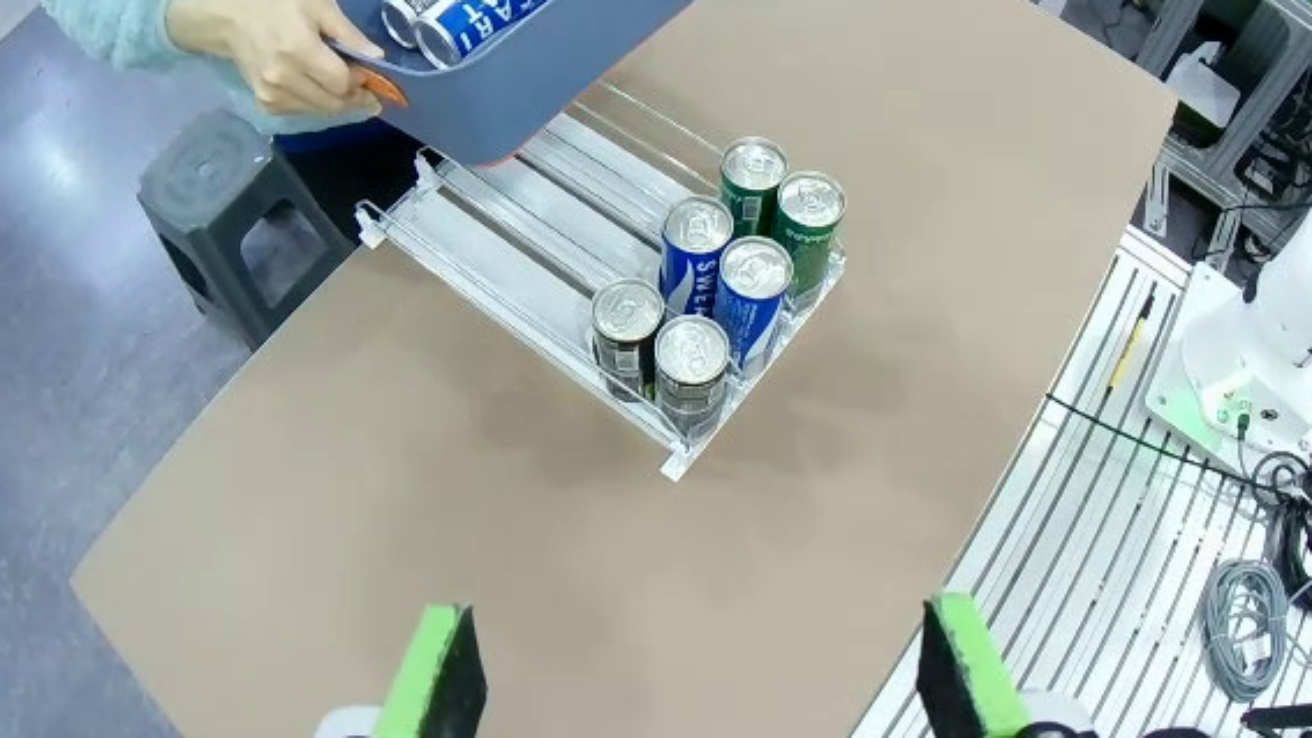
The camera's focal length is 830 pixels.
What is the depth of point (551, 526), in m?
0.639
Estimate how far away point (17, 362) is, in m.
1.559
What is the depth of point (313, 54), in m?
0.482
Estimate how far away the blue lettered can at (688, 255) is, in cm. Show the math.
True span ≈ 4.0 cm
Edges: (664, 253), (720, 258)
Span in the image = √((720 − 664)² + (258 − 253)²) = 56 px
Depth = focal length × true span / span in the image = 830 × 4.0 / 56 = 59.3 cm
